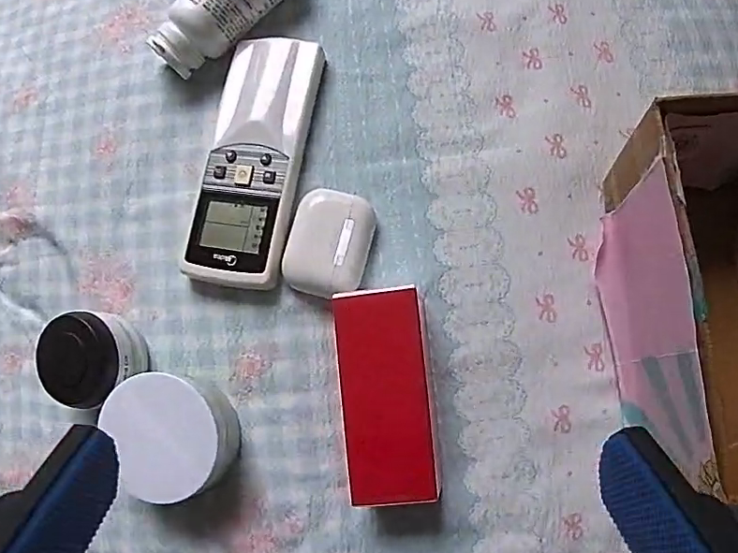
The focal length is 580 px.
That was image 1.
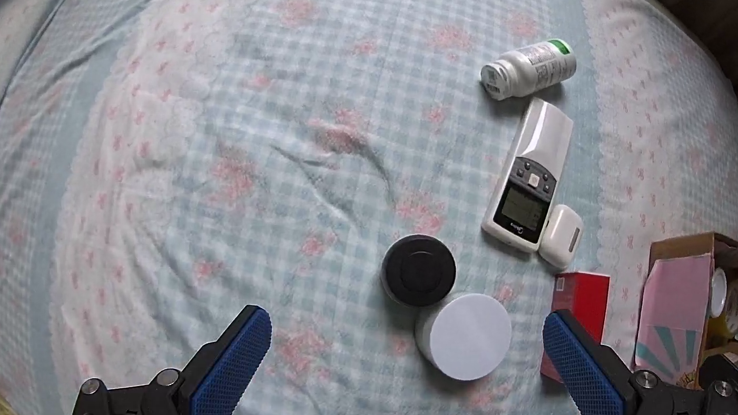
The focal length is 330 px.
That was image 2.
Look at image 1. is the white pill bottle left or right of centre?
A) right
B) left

B)

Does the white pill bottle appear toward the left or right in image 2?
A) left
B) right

B)

